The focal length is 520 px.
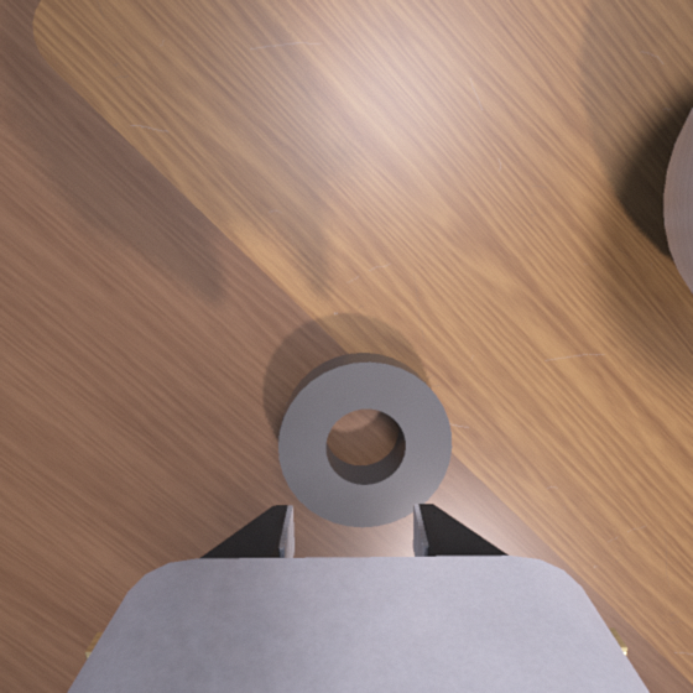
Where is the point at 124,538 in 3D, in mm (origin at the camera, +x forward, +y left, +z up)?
(226, 98, -85)

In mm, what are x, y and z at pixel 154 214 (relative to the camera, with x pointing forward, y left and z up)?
(202, 75, 52)

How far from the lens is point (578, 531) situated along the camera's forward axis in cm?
23.8

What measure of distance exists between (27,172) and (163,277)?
0.206ft

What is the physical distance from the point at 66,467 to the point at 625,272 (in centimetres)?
25.1

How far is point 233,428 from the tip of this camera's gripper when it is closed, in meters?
0.088

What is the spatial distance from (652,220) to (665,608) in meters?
0.184

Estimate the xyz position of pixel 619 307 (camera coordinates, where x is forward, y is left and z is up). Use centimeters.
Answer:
(22.0, -11.6, 1.7)

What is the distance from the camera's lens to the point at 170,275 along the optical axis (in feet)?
0.678

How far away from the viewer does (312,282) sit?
210mm

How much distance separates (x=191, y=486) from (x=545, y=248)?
0.181 m

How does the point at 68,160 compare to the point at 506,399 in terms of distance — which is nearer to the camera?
the point at 68,160

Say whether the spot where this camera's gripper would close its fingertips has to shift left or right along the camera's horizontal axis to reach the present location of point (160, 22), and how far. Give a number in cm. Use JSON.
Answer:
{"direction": "left", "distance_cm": 7.0}

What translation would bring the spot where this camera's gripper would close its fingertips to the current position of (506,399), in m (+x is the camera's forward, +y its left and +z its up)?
(0.074, -0.068, 0.030)

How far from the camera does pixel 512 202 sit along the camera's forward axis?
209mm

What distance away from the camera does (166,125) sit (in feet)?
0.643

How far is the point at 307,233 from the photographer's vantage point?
0.206 m

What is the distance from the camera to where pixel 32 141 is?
194 mm

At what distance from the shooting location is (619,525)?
239 millimetres

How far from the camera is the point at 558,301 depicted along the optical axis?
0.714 feet

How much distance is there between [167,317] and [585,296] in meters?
0.175

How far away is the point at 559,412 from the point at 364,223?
0.119m
